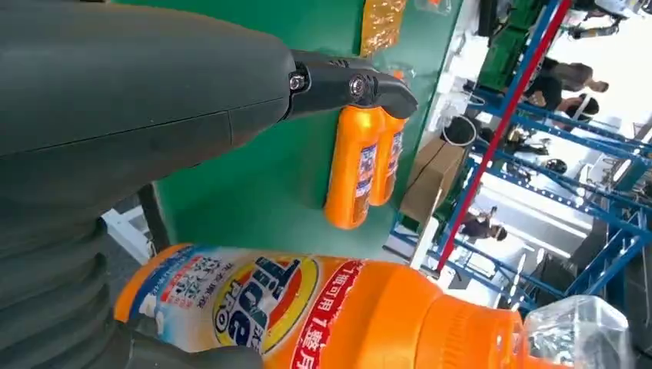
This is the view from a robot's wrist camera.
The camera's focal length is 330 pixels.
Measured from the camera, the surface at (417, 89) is 0.783 metres away.
